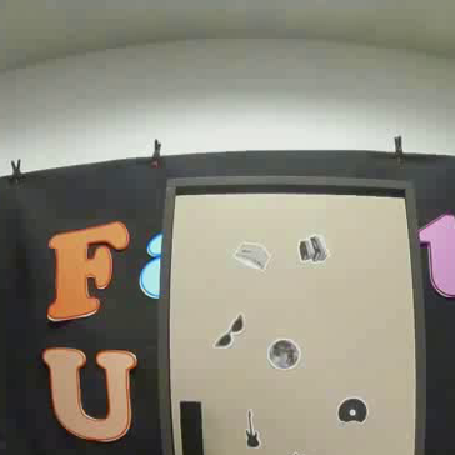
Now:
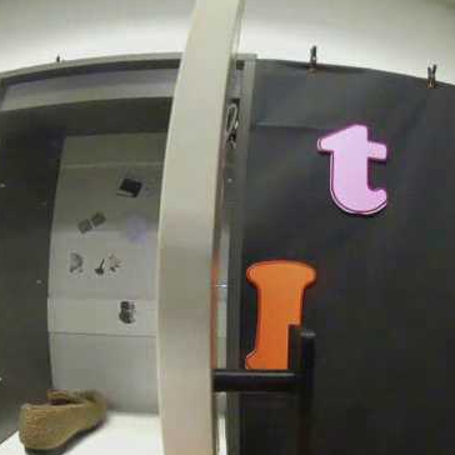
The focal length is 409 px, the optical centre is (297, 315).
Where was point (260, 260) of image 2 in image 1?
hidden
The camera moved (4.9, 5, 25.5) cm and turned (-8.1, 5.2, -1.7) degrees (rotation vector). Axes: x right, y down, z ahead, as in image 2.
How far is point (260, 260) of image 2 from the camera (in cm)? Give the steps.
Match in image 1: hidden, so can't triangulate
Depth ≈ 88.3 cm
